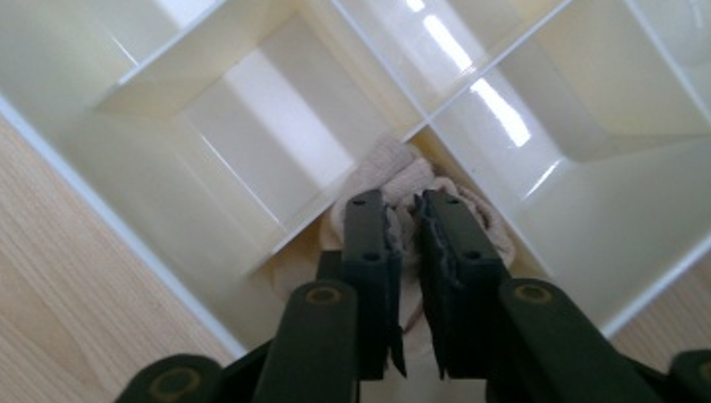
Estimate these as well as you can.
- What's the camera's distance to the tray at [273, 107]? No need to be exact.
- 158 millimeters
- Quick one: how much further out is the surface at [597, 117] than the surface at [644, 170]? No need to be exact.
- 31 millimeters
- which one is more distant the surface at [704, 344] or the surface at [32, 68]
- the surface at [704, 344]
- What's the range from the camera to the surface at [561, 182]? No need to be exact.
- 163 millimeters
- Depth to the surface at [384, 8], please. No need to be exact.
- 155 millimeters
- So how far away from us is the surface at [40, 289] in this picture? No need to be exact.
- 162 millimeters
